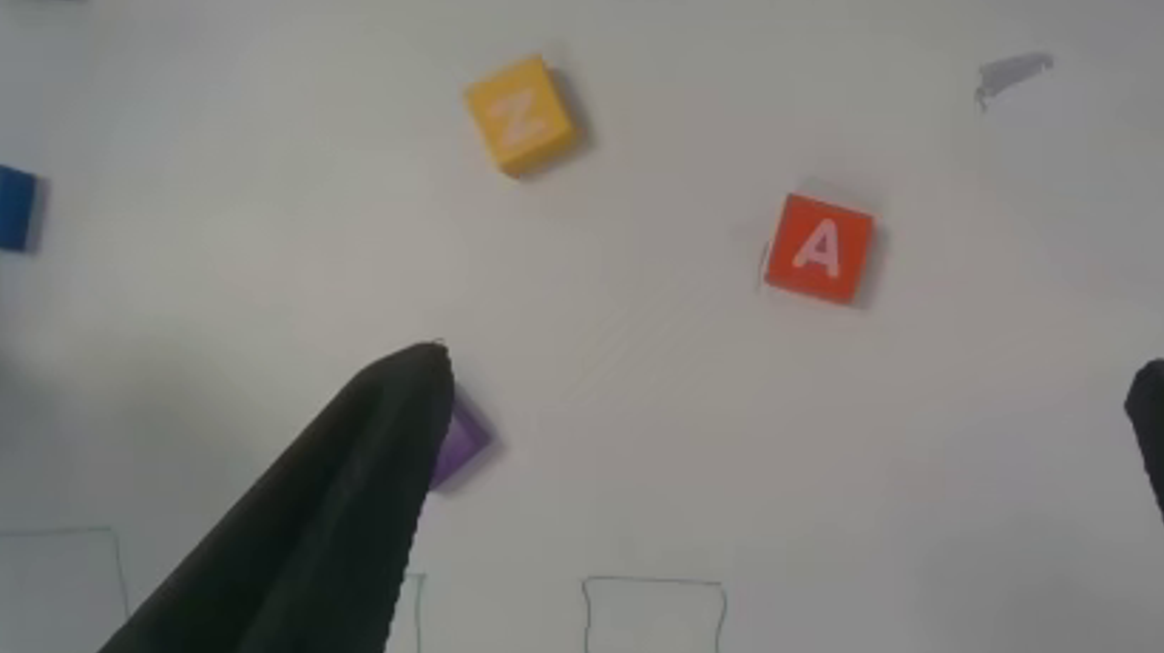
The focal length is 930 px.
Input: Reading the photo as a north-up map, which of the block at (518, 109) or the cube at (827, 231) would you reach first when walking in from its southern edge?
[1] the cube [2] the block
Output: 1
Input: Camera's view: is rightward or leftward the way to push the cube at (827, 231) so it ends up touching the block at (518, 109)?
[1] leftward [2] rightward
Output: 1
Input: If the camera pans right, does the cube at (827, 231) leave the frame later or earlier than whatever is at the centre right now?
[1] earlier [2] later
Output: 2
